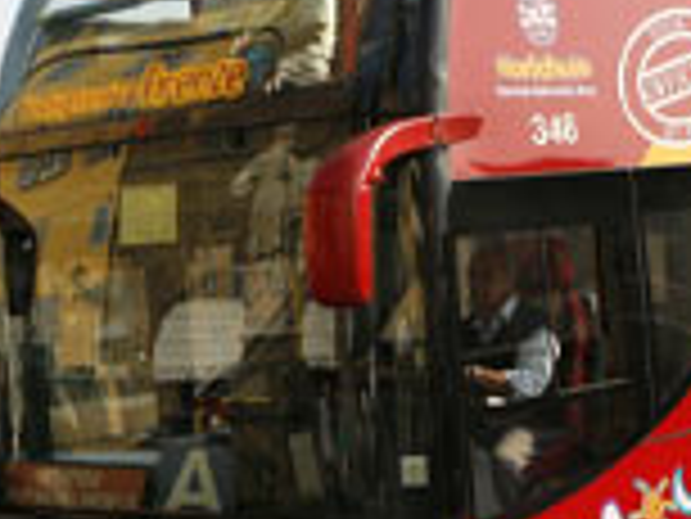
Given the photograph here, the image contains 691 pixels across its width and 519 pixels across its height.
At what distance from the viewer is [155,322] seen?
5341 millimetres

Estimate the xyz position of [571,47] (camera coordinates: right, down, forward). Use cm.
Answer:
(71, -67, 566)

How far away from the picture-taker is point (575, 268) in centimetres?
550

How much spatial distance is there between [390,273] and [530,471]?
77 centimetres

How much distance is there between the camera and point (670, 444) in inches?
227

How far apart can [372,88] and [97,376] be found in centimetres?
130

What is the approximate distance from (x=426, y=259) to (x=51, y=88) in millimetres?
1574

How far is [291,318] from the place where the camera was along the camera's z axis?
5044 millimetres

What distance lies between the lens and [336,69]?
5.14 metres

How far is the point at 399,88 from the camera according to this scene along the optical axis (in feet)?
16.5

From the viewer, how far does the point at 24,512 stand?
571 cm

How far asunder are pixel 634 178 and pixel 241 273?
1.41m

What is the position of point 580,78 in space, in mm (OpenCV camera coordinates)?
(734, -572, 5668)

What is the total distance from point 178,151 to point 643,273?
1.56 m

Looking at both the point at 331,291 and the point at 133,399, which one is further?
the point at 133,399

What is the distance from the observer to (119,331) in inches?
214

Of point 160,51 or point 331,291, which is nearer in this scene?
point 331,291

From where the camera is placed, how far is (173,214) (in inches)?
210

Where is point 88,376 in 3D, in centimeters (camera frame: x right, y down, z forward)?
(-82, 38, 554)

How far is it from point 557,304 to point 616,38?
3.24 feet

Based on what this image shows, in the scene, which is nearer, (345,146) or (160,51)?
(345,146)
